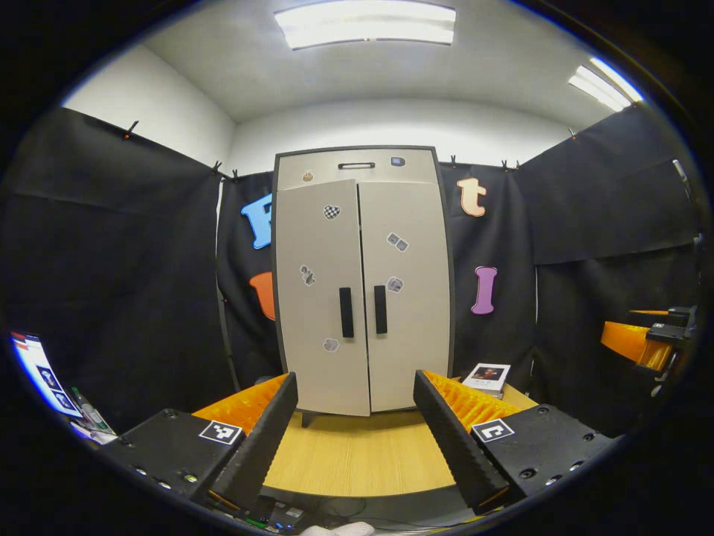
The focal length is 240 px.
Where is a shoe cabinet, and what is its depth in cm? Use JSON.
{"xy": [362, 283], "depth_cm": 57.8}
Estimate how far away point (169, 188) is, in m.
0.77
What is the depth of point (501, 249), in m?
1.18
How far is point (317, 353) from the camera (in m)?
0.60
